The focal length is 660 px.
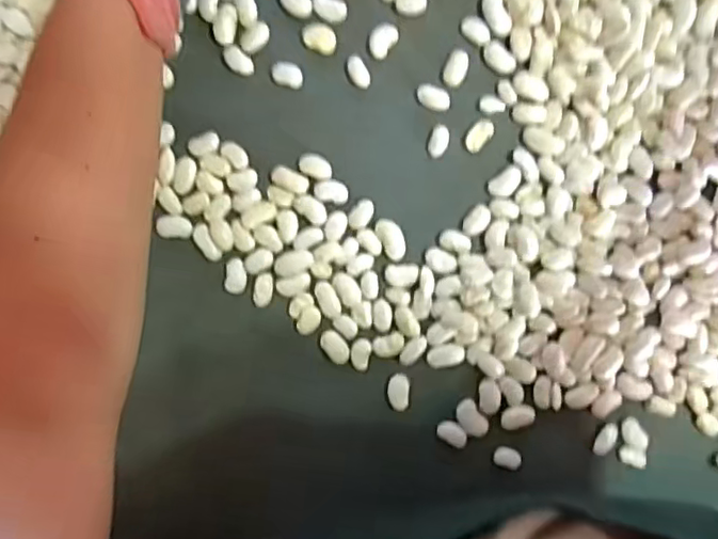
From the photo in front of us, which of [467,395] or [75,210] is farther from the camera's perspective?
[467,395]

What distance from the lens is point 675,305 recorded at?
0.416 m

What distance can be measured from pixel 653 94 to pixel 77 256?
332mm

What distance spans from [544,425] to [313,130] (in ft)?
0.793

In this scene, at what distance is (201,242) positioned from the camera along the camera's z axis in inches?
16.15

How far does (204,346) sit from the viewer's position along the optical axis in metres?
0.414

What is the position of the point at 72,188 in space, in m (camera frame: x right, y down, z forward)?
(-0.121, -0.034, 0.276)

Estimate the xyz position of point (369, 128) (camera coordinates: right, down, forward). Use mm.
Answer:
(7, -87, 404)

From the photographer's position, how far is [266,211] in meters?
0.407

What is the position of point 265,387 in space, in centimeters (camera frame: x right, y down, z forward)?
(-5.9, 7.5, 41.6)

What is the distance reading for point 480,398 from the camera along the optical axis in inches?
16.74

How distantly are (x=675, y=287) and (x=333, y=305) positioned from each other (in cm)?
21.9

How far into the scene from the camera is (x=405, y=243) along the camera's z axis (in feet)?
1.347

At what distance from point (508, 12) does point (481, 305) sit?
0.180 metres

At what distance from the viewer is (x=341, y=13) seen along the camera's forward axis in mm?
393

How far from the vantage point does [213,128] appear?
404mm

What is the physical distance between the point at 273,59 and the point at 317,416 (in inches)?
8.82

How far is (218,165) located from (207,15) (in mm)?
90

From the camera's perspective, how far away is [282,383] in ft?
1.368

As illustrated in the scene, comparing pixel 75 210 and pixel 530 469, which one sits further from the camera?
pixel 530 469

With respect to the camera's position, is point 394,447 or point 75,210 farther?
point 394,447
